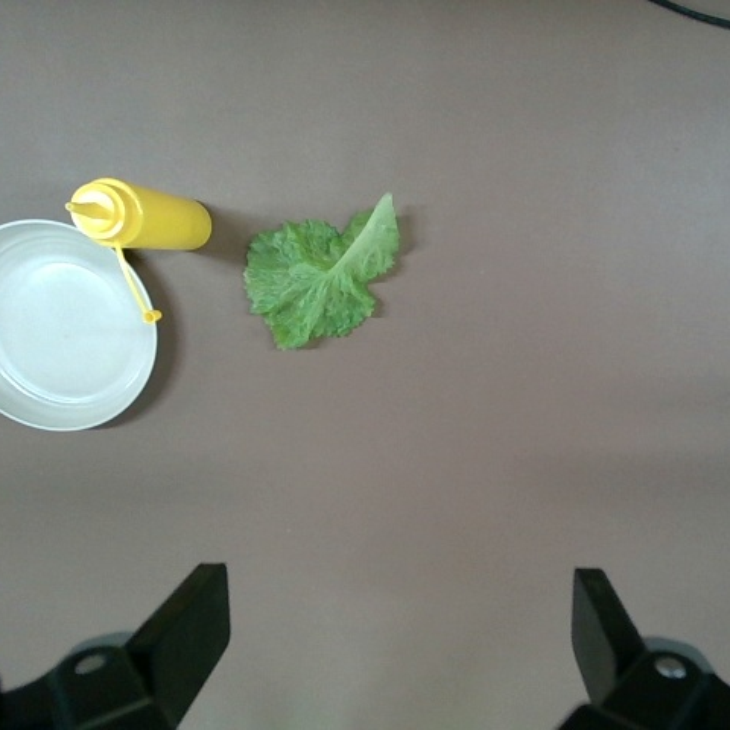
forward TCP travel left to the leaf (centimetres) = 38.7
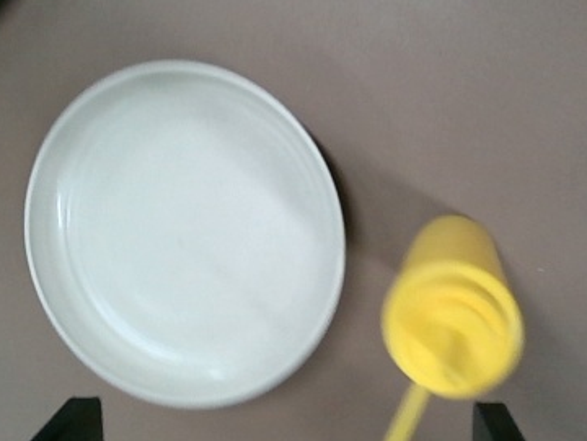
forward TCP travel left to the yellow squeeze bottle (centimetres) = 4.8
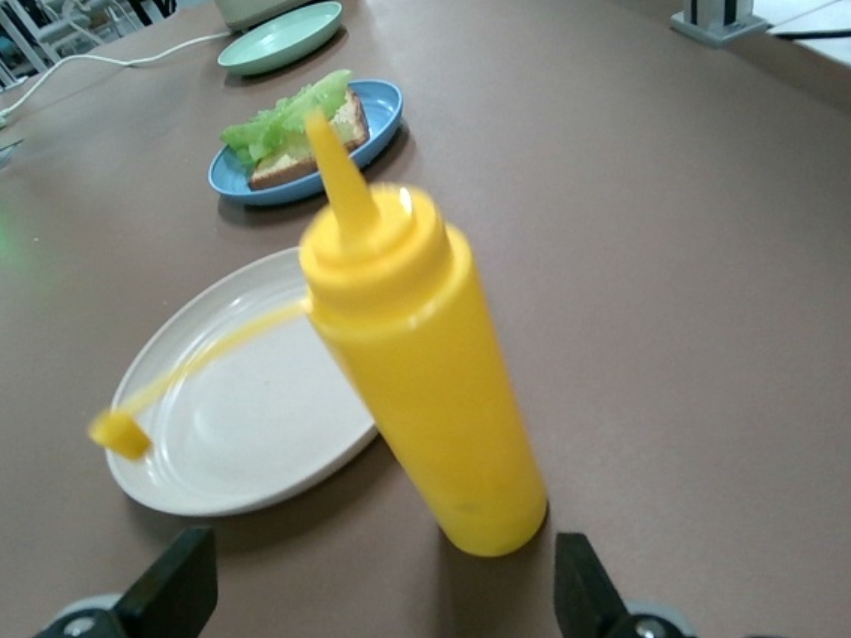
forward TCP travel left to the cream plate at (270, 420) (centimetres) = 16.2
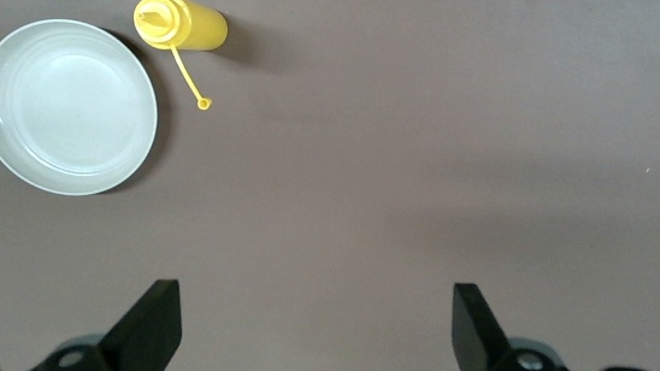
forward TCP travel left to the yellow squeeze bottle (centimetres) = 24.1
